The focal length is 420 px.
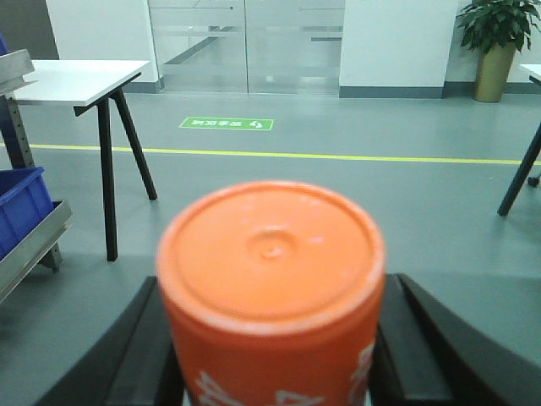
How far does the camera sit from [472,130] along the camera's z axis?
9.871ft

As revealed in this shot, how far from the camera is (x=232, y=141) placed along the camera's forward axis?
2974 mm

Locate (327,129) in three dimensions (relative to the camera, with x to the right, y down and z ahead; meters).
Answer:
(0.429, -0.447, 3.142)

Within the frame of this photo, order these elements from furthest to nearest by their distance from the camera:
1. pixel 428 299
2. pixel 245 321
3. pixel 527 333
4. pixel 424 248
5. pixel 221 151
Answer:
pixel 221 151, pixel 424 248, pixel 527 333, pixel 428 299, pixel 245 321

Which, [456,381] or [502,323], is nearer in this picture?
[456,381]

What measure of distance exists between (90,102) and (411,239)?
142.2 centimetres

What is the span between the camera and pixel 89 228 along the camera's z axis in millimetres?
2016

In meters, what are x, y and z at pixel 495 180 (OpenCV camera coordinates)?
(1.254, -0.048, 2.347)

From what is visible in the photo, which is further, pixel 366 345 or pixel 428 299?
pixel 428 299

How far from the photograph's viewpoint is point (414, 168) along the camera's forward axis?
98.68 inches

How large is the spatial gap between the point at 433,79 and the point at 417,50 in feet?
0.980

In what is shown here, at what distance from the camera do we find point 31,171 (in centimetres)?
145.1

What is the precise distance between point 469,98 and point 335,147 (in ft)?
5.477

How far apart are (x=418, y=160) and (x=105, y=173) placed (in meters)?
1.846

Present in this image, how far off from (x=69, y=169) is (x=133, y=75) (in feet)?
3.714

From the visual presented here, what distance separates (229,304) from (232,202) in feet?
0.083

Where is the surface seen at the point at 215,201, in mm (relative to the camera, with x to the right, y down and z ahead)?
(-12, 3, 91)

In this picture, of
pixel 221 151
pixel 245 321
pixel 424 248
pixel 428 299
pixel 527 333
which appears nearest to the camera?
pixel 245 321

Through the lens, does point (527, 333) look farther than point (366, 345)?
Yes

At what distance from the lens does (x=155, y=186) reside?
2375mm

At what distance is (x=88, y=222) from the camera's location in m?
2.063

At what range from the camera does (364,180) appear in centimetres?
238.2

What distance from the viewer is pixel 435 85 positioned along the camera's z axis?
3.764 meters
